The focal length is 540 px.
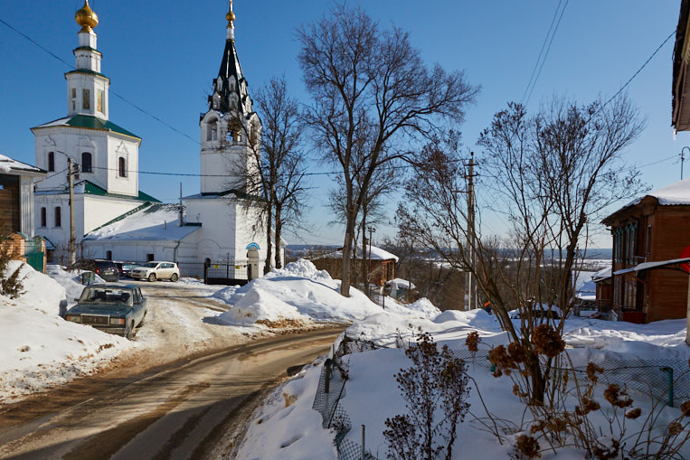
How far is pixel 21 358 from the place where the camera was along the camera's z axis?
1026 cm

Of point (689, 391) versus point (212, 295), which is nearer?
point (689, 391)

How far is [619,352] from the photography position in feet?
30.0

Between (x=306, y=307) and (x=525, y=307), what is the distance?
56.8ft

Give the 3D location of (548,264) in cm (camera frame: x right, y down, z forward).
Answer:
(333, 60, 919)

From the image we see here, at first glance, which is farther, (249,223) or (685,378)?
(249,223)

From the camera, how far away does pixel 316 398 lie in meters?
7.09

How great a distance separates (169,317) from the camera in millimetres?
18028

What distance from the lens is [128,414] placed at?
7.93 meters

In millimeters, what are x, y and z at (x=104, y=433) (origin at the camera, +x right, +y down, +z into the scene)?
(-3302, 2787, 6961)

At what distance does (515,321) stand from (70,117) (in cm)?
4991

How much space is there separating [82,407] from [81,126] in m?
49.4

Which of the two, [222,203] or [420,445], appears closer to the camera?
[420,445]

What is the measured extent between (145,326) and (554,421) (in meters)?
14.1

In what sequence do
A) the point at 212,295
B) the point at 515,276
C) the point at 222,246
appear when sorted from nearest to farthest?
the point at 515,276, the point at 212,295, the point at 222,246

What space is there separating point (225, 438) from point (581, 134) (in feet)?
32.3

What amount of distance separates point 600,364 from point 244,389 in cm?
607

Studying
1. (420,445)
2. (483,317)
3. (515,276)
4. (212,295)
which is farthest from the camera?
(212,295)

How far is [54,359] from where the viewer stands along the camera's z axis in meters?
10.8

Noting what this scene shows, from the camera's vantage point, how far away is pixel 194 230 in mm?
47397

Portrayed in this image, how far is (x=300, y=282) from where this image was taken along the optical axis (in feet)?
82.5

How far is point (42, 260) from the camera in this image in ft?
83.8

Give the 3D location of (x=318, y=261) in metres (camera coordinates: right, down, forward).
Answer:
(-2.76, 3.28, 54.22)
